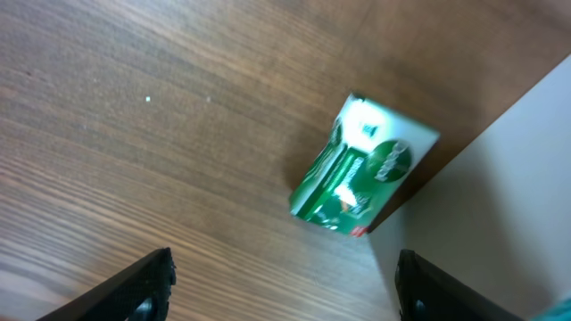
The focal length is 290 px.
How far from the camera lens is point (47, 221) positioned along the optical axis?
0.229m

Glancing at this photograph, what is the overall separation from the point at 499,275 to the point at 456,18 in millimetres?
138

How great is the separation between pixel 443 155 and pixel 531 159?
0.051 metres

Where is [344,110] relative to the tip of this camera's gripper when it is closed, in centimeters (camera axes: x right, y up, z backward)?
(3.5, 6.3, -7.3)

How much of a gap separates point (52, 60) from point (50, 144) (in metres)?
0.059

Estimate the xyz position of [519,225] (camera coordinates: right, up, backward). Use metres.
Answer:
(0.116, -0.032, -0.142)

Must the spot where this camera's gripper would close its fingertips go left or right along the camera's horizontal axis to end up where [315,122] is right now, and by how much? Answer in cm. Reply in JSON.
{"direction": "right", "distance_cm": 2.0}

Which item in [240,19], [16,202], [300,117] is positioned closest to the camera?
[240,19]

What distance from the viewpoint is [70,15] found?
0.163 metres

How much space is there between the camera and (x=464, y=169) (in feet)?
0.618

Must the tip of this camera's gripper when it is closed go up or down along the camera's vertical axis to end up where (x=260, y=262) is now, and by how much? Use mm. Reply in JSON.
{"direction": "down", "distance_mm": 52}

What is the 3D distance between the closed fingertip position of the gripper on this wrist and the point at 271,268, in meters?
0.164

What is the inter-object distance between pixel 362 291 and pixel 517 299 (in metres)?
0.146

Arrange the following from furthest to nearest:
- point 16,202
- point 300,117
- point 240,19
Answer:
1. point 16,202
2. point 300,117
3. point 240,19

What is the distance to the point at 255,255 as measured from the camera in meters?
0.242

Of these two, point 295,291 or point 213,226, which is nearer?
point 213,226

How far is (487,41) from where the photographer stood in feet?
0.547

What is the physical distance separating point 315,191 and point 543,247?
0.370 feet

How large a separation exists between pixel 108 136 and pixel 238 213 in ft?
0.346

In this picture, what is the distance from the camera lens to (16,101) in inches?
7.30

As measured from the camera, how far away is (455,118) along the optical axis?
0.187 meters

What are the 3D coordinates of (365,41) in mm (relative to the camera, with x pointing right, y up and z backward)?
(46, 70, -168)

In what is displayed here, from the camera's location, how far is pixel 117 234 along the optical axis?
0.233 meters

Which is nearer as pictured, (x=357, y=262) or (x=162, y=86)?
(x=162, y=86)

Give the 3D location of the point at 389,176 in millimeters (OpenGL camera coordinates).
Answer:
(62, -9, -173)

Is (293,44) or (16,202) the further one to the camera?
(16,202)

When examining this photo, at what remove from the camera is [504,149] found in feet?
0.562
